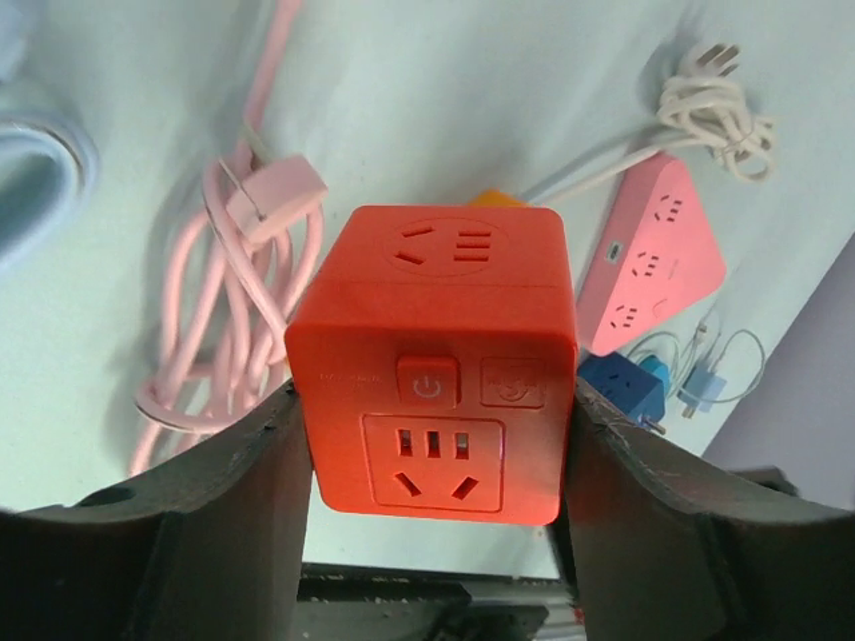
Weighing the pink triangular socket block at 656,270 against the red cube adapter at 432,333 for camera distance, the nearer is the red cube adapter.
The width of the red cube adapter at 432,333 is 5.7cm.
